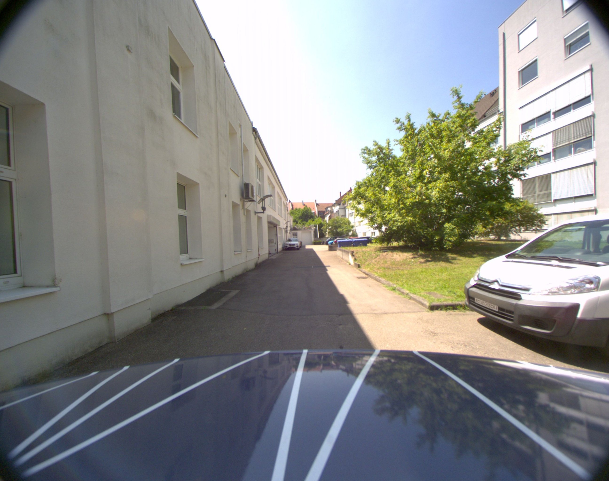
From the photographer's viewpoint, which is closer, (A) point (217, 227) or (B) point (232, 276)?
(A) point (217, 227)

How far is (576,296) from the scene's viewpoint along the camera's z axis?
251 centimetres

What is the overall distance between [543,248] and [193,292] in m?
7.94

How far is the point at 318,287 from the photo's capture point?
7.72 metres

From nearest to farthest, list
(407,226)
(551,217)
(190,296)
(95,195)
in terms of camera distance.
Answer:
(95,195) < (190,296) < (407,226) < (551,217)

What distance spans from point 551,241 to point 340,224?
55965 mm

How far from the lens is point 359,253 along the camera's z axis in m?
12.7

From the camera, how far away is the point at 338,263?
1419cm

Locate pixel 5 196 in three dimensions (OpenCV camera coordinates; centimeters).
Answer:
(-359, -55, 256)

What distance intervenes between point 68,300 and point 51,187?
1459 millimetres

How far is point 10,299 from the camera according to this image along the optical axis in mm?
2573

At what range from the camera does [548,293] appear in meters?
2.69

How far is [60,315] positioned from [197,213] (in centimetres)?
402

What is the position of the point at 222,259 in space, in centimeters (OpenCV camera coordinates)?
(-302, 61, 781)

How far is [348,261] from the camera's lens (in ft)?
43.4

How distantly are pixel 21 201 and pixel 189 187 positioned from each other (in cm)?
381

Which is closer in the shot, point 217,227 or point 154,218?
point 154,218

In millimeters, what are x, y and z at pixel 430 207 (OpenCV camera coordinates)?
(7349, -2077, 12635)

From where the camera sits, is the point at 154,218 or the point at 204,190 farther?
the point at 204,190

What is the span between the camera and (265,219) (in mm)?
17426

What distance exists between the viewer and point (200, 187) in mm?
6558

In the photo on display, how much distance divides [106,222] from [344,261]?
1273 centimetres

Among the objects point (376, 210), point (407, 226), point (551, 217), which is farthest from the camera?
point (551, 217)
